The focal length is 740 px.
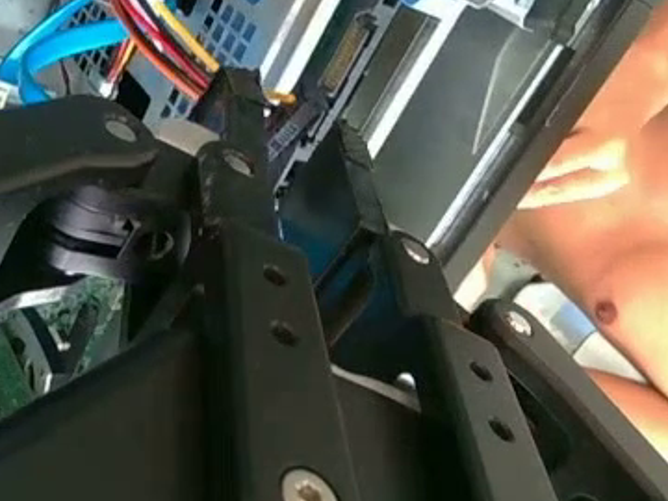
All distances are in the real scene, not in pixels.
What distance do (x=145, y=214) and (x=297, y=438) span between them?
49 mm

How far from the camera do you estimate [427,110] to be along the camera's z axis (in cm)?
26.8

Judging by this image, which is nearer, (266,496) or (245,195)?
(266,496)

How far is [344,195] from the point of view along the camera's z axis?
142mm

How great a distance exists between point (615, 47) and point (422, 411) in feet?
0.578

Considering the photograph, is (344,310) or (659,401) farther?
(659,401)

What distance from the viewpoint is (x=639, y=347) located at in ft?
2.568

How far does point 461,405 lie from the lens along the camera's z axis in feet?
0.297

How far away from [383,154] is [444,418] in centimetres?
19.9

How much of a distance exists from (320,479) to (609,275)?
78.5 cm

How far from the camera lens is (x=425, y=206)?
0.260 m

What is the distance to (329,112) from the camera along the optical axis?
0.205 metres

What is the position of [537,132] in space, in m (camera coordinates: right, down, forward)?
(0.063, -0.038, 0.240)

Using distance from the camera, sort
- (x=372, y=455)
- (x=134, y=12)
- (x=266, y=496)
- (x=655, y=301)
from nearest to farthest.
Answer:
(x=266, y=496), (x=372, y=455), (x=134, y=12), (x=655, y=301)

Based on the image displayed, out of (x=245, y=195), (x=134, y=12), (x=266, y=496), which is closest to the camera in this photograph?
(x=266, y=496)

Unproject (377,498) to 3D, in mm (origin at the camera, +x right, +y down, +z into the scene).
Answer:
(4, 26, 80)

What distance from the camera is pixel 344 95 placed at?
204 millimetres

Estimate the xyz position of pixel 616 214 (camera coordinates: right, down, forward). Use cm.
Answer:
(28.7, -3.9, 79.9)

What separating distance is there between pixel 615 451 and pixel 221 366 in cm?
5.8

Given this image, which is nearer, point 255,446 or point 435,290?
point 255,446

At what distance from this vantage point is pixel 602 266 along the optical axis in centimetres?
81.3

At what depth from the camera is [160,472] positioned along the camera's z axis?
68 millimetres
